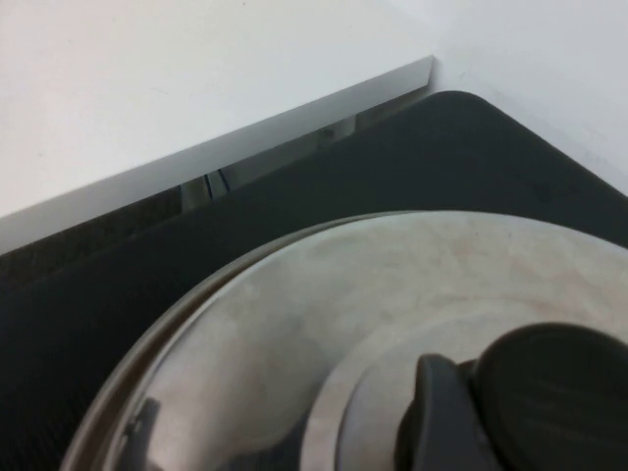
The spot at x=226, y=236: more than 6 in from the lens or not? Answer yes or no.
Yes
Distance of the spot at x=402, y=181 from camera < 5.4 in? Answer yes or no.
No
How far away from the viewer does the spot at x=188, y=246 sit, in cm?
29.2 cm
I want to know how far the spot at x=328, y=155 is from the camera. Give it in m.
0.338 m
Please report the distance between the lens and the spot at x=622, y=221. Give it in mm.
328 mm
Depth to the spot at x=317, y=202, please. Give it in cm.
31.6 cm
